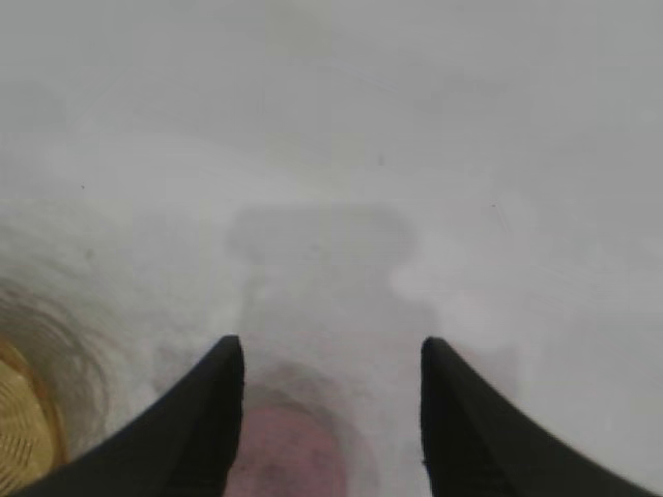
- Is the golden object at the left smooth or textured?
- Textured
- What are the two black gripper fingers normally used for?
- They are used for grasping and holding objects.
- Estimate depth: the spot seen at 291,456. Use m.
- 0.225 metres
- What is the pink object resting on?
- The pink object is on a pale grey surface.
- Camera-to-spot at pixel 422,270 range? Use m.
- 0.234 metres
- how far away is the spot seen at 291,456 from the spot at pixel 340,25
Use m.
- 0.192 metres
- Give me the range from the camera to the spot at pixel 340,25. Use m.
- 0.245 metres
